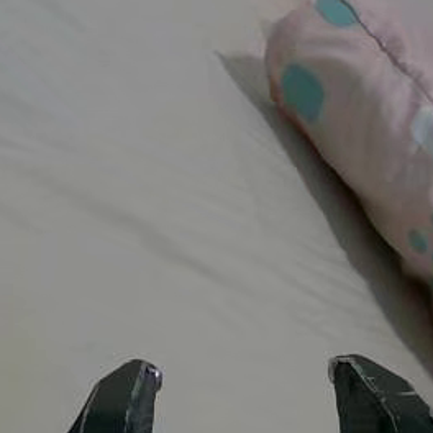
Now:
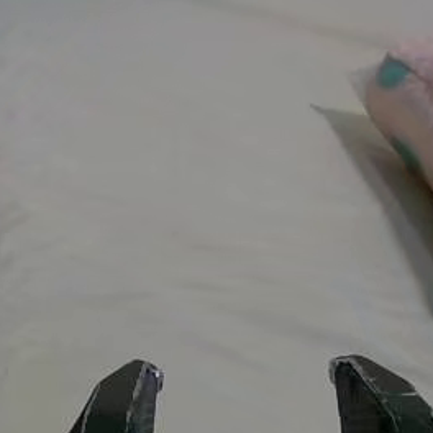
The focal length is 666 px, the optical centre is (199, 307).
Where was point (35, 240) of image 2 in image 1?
out of view
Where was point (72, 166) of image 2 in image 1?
out of view
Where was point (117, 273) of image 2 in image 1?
out of view
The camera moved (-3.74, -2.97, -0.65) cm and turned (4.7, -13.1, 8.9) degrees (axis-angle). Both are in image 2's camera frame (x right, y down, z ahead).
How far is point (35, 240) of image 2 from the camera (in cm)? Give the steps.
In image 1: out of view, so can't triangulate
Estimated depth ≈ 32.5 cm
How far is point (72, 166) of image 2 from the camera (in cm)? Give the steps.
In image 1: out of view, so can't triangulate
Estimated depth ≈ 38.5 cm
